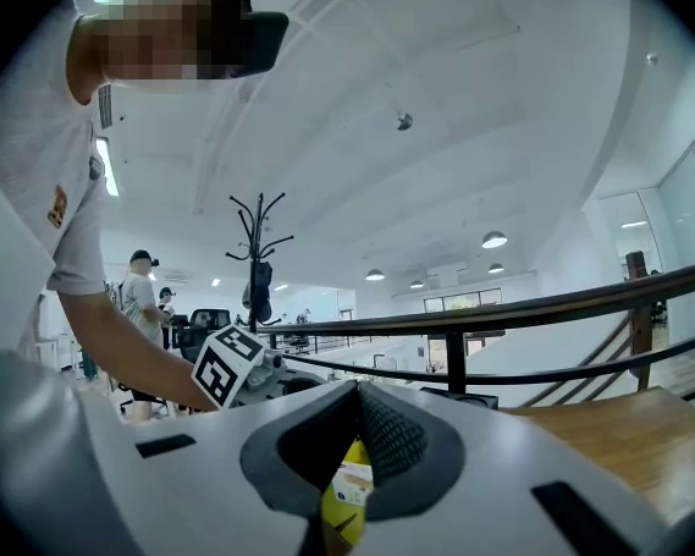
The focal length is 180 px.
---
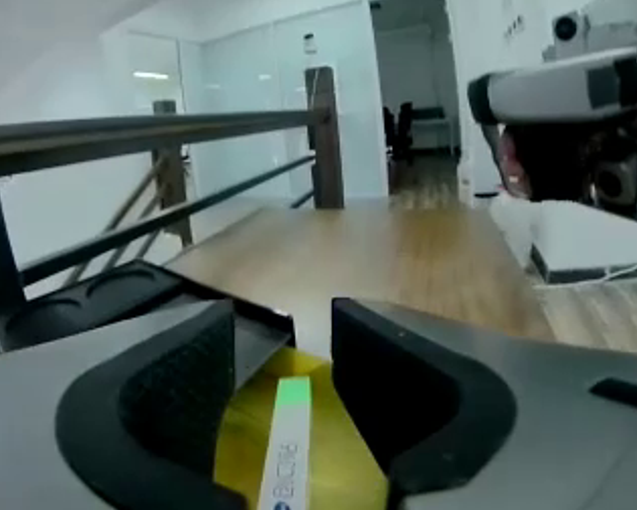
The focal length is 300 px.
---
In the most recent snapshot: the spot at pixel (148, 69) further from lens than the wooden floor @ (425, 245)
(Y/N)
Y
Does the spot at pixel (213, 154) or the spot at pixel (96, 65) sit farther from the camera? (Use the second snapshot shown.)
the spot at pixel (213, 154)
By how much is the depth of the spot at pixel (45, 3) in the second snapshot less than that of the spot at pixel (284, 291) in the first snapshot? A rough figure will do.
3.4 metres
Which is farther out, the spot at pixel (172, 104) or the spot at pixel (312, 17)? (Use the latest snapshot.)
the spot at pixel (312, 17)
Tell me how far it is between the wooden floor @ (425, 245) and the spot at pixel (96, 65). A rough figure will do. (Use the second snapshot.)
2.4 metres
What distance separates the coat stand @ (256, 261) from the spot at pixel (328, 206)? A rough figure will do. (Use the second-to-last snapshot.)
2.4 metres
